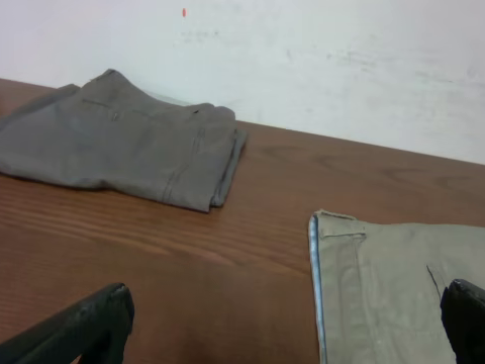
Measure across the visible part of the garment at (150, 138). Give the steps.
Real size ~ 30.6 cm
Endpoints: (10, 113), (238, 155)
Apparent size = sqrt((238 - 10)**2 + (155 - 113)**2) = 232 px
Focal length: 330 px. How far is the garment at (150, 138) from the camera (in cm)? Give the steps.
Depth = focal length * real size / apparent size = 330 * 30.6 / 232 = 43.5 cm
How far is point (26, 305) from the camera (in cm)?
25.1
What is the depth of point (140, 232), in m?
0.34
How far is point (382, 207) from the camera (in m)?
0.45
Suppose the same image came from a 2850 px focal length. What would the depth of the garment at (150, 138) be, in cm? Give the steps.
Depth = focal length * real size / apparent size = 2850 * 30.6 / 232 = 375.9 cm
